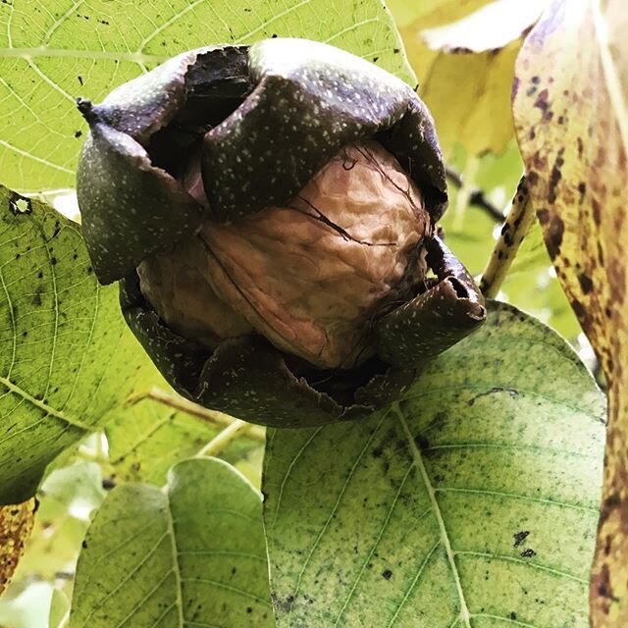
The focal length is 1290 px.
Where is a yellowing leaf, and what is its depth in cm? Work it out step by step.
Position in the image: (472, 98)
Edges: (469, 152), (475, 54)
Apparent size = sqrt((475 - 469)^2 + (152 - 54)^2) = 98 px
Physical size ≈ 2.1 cm
Distance = focal length * physical size / apparent size = 1290 * 2.1 / 98 = 27.6 cm
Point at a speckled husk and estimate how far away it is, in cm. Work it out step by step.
Position in the image: (251, 178)
Edges: (163, 66), (387, 401)
Apparent size = sqrt((387 - 163)^2 + (401 - 66)^2) = 403 px
Physical size ≈ 4.8 cm
Distance = focal length * physical size / apparent size = 1290 * 4.8 / 403 = 15.4 cm
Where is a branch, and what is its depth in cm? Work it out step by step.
Position in the image: (508, 240)
Edges: (487, 296), (525, 178)
Apparent size = sqrt((525 - 487)^2 + (296 - 178)^2) = 124 px
Physical size ≈ 1.8 cm
Distance = focal length * physical size / apparent size = 1290 * 1.8 / 124 = 18.7 cm
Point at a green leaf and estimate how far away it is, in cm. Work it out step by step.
Position in the image: (446, 496)
Edges: (273, 593), (602, 407)
Apparent size = sqrt((602 - 273)^2 + (593 - 407)^2) = 378 px
Physical size ≈ 5.2 cm
Distance = focal length * physical size / apparent size = 1290 * 5.2 / 378 = 17.7 cm
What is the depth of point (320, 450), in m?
0.183
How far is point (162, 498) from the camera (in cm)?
21.9
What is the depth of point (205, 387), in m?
0.156
